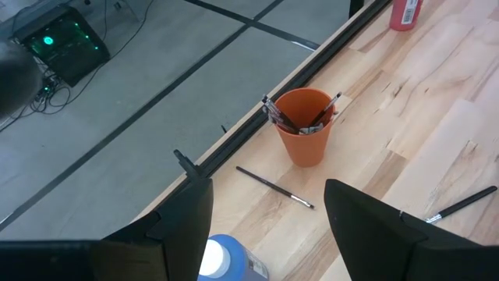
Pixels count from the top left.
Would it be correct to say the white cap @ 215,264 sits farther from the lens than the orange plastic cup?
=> no
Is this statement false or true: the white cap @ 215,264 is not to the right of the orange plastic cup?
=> true
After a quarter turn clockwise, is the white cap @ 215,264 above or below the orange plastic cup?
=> above
